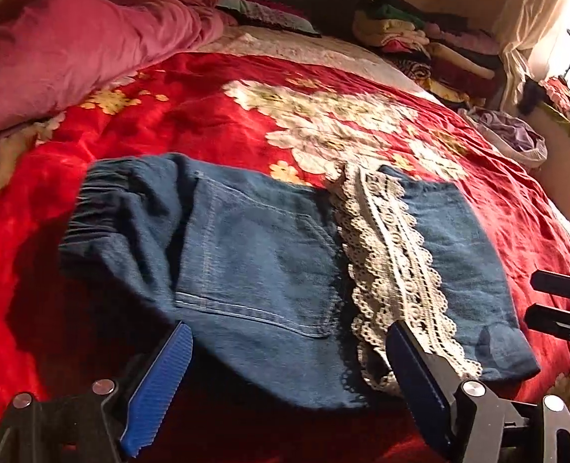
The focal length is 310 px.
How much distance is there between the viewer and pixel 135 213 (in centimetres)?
14.6

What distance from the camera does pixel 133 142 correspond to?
0.954 feet

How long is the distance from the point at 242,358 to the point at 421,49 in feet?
6.264

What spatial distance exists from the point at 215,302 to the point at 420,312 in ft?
0.439

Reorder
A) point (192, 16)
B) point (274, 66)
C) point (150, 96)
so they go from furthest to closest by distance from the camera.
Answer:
point (192, 16) → point (274, 66) → point (150, 96)

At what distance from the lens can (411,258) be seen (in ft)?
0.698

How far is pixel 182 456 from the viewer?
13.0cm

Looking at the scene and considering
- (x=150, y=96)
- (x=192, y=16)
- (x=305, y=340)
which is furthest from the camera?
(x=192, y=16)

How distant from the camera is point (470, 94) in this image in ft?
5.080

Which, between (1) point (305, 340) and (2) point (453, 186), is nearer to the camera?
(1) point (305, 340)

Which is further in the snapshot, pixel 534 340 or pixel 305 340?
pixel 534 340

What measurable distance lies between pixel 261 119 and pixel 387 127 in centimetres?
21.1

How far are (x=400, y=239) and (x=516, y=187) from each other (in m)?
0.375

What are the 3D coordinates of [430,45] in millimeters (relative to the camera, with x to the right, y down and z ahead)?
(860, -1120, 1451)

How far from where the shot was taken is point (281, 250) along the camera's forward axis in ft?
0.670

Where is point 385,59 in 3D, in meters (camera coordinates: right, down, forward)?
(0.563, -0.981, 1.498)

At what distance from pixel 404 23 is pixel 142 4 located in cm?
149.8

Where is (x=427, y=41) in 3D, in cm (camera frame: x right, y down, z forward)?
(84.3, -114.5, 144.8)

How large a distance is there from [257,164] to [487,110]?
186.9 cm

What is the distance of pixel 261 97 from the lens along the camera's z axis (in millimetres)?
414

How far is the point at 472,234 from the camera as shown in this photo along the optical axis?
10.36 inches

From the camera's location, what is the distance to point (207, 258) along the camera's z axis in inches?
6.34
